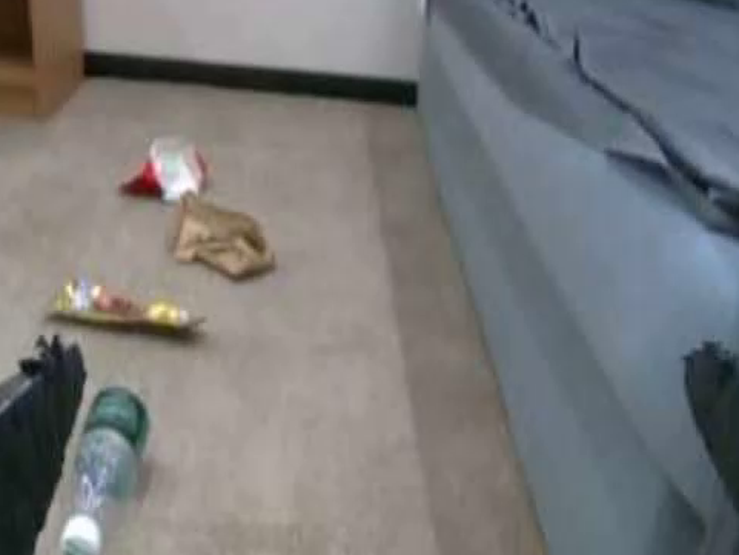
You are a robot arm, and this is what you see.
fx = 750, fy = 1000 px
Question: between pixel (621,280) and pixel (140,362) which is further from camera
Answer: pixel (140,362)

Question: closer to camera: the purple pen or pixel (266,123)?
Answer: not found

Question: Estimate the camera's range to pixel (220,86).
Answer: 1887 millimeters

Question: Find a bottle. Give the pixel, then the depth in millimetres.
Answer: (102,474), 648 millimeters

